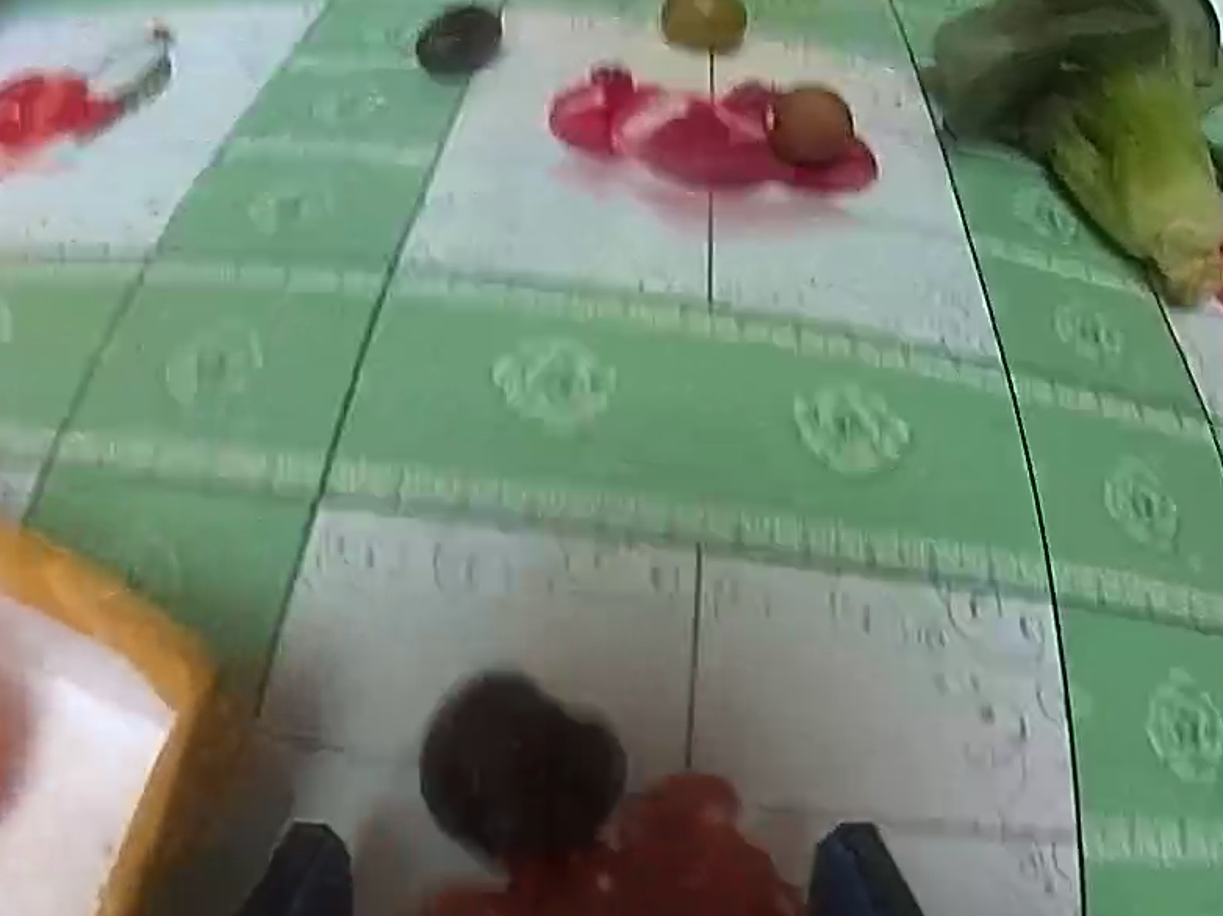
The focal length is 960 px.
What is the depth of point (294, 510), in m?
0.164
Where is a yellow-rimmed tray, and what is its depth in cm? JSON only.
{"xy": [96, 597], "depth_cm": 10.7}
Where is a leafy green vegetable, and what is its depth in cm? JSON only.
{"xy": [1112, 97], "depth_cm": 20.4}
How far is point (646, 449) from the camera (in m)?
0.175
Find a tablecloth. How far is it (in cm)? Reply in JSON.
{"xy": [753, 425], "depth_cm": 18.0}
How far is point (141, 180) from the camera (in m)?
0.212
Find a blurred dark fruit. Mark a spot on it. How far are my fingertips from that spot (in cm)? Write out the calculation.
Where the fingertips would meet: at (577, 843), depth ≈ 13.1 cm
Blurred dark fruit: at (521, 769), depth ≈ 12.2 cm
Ahead = object depth − fingertip depth = 12.2 − 13.1 = -0.9 cm
Right of the fingertips ≈ -0.7 cm
Down from the fingertips ≈ -1.2 cm
Straight-line distance = √(ahead² + right² + down²) = √((-0.9)² + (-0.7)² + (-1.2)²) = 1.7 cm
